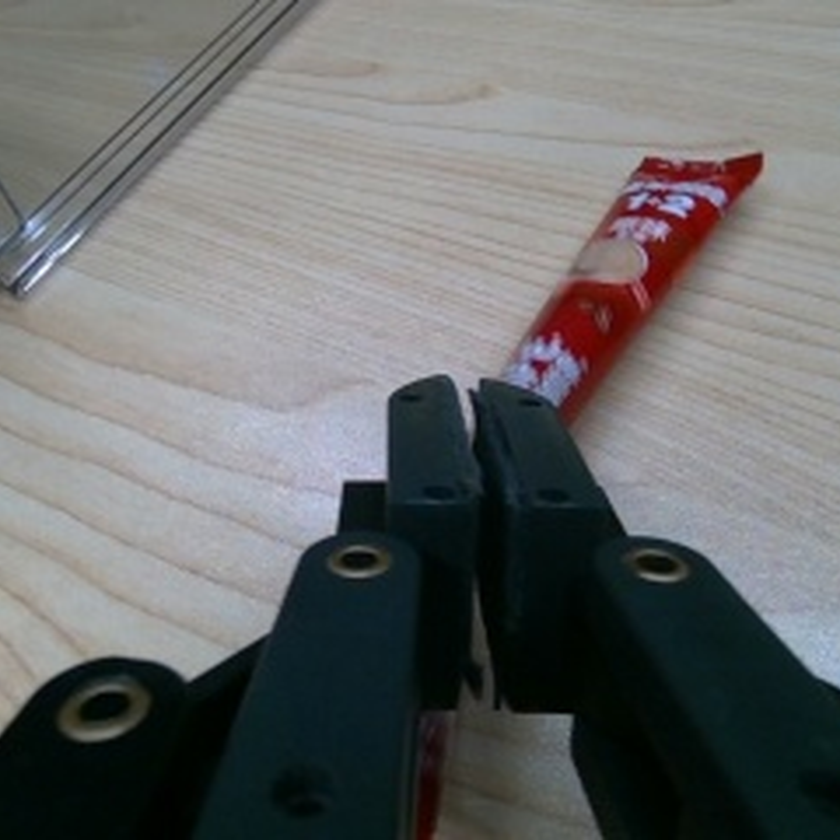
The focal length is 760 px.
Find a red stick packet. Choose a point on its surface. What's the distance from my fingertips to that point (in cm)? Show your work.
Where the fingertips would meet: at (461, 463), depth ≈ 11.2 cm
Red stick packet: at (677, 197), depth ≈ 15.1 cm
Forward = object depth - fingertip depth = 15.1 - 11.2 = 3.9 cm
Right of the fingertips ≈ 4.6 cm
Down from the fingertips ≈ -5.1 cm
Total distance = √(forward² + right² + down²) = √(3.9² + 4.6² + (-5.1)²) = 7.9 cm
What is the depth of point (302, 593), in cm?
6.8
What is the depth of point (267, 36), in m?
0.214
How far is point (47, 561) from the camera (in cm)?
13.1
